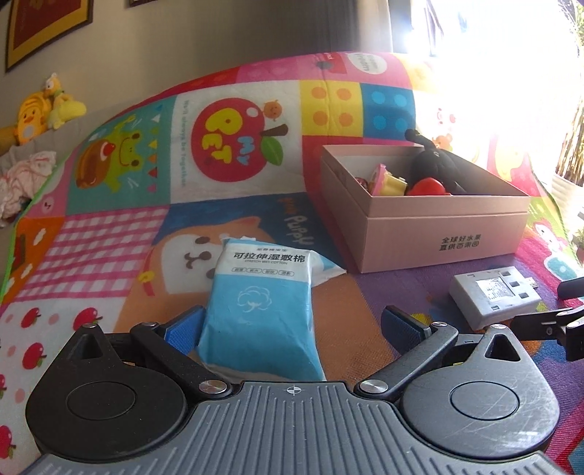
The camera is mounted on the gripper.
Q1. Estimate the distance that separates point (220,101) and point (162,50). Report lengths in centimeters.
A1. I'd say 93.9 centimeters.

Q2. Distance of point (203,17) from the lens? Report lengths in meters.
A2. The depth is 0.846 meters.

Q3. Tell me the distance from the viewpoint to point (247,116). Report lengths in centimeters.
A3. The camera is 37.0 centimeters from point (247,116).

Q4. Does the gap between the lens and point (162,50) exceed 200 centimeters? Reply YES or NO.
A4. NO

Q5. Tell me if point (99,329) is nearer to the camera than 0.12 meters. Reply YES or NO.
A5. YES

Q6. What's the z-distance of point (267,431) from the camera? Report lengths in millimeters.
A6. Approximately 46 millimeters.

